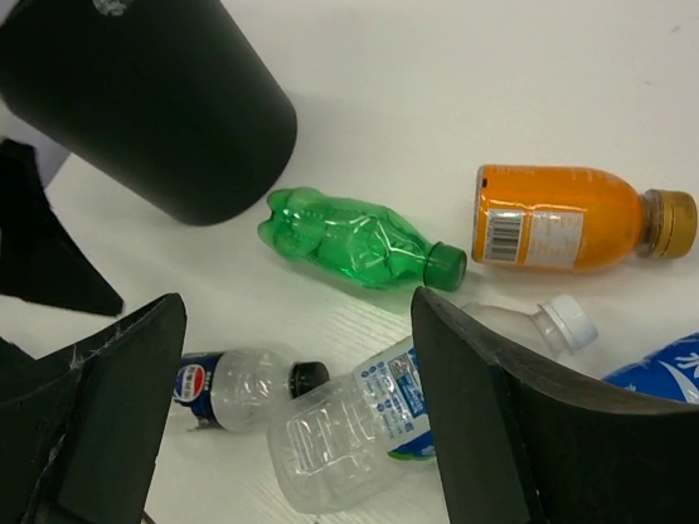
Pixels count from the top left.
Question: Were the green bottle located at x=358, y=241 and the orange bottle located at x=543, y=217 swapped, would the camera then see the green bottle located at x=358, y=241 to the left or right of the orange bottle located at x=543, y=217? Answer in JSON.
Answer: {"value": "right"}

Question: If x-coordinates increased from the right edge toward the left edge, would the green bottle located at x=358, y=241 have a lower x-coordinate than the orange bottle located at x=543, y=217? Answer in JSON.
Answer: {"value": "no"}

